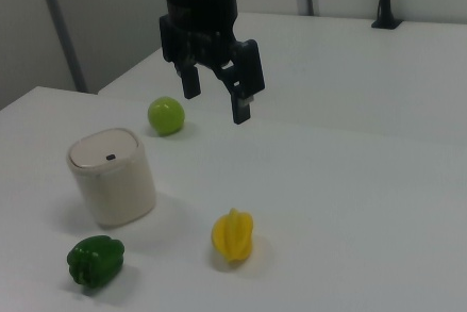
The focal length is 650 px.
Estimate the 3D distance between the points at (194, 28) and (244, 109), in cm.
10.8
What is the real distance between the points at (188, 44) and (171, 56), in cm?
6.4
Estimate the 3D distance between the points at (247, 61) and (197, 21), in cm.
6.6
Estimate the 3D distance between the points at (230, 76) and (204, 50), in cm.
3.9
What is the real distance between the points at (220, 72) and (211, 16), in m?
0.07
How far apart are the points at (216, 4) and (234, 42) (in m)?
0.04
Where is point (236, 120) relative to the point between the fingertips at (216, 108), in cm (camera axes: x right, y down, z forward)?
2.8, 1.8, -3.8
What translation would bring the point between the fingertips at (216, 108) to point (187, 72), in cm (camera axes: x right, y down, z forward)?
-3.5, -4.3, 0.3
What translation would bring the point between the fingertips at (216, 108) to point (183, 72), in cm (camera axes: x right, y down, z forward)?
-4.0, -4.3, 0.2
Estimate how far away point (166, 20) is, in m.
0.75
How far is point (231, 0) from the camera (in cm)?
68.9
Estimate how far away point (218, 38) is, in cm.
69.6
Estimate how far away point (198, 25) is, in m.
0.68
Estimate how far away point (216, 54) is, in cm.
71.1
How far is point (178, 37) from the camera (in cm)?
77.4
